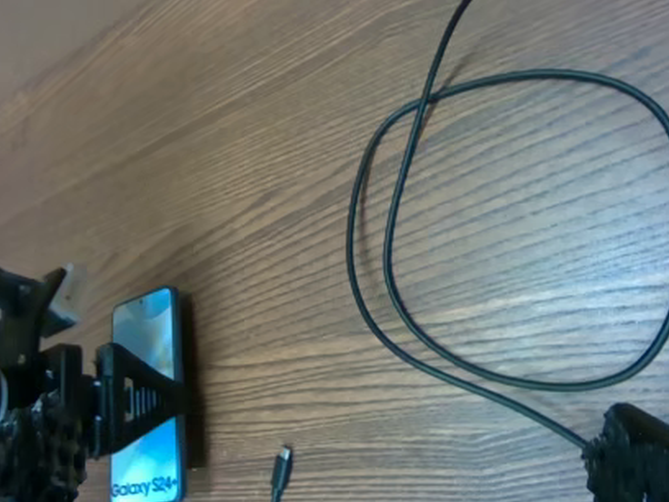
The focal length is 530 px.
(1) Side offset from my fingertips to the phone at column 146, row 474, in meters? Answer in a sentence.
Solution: The horizontal offset in the image from the tool tip to the phone at column 146, row 474 is 0.140 meters to the left.
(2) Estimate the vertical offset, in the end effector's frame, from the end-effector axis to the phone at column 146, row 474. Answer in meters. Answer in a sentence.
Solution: The gripper's vertical error to the phone at column 146, row 474, expressed in its own frame, is 0.237 meters down.
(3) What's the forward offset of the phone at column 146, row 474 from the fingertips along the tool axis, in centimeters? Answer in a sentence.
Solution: The forward offset of the phone at column 146, row 474 from the gripper's fingertips along the tool axis is 19.5 centimeters.
